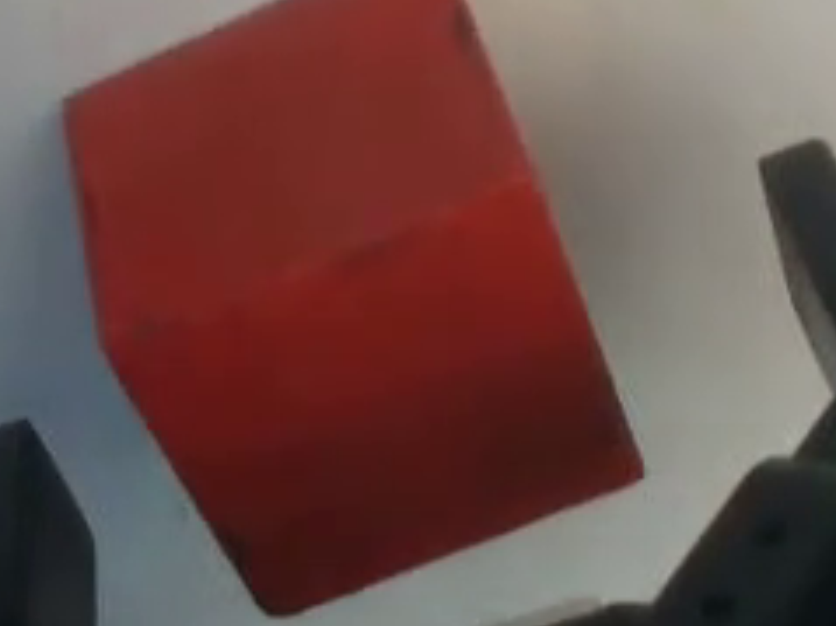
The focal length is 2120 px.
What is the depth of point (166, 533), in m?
0.312
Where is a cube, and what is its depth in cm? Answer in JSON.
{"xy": [341, 278], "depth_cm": 22.1}
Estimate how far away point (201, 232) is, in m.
0.231
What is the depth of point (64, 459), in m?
0.299
